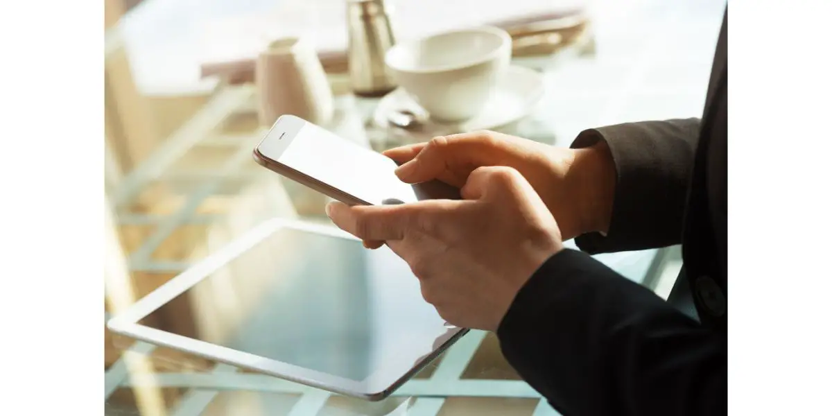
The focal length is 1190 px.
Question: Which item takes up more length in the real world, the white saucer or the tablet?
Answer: the tablet

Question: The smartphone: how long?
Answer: approximately 14.1 centimetres

